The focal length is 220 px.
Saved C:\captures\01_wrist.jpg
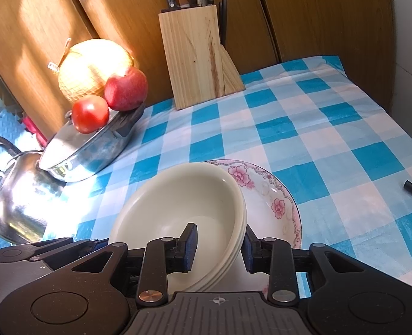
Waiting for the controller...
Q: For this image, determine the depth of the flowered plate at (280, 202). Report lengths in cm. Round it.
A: 19 centimetres.
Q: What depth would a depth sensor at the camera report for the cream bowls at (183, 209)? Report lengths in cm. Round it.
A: 18 centimetres.
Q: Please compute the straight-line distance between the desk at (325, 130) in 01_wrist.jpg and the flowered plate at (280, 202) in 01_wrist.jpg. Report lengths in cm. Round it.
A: 17 centimetres.
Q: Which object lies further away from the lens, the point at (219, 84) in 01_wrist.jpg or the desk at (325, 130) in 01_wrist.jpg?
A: The point at (219, 84) in 01_wrist.jpg.
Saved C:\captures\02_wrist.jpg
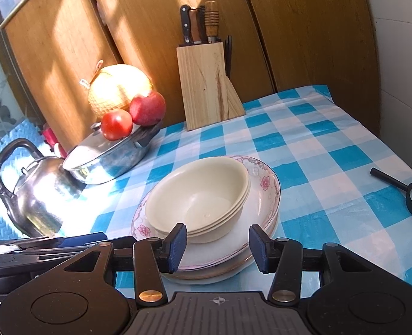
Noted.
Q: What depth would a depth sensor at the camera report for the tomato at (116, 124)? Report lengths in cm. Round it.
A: 43 centimetres.
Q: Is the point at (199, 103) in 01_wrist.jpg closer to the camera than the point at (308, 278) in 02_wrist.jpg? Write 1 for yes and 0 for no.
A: 0
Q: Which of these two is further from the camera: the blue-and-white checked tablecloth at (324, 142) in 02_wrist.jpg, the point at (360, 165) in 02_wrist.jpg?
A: The blue-and-white checked tablecloth at (324, 142) in 02_wrist.jpg.
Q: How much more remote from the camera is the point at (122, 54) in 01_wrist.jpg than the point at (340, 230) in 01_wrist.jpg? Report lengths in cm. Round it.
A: 22 centimetres.
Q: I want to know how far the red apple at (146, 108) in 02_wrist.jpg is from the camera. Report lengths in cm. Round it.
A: 46 centimetres.
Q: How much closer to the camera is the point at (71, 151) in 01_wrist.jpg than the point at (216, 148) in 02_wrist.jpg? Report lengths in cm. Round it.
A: 10 centimetres.
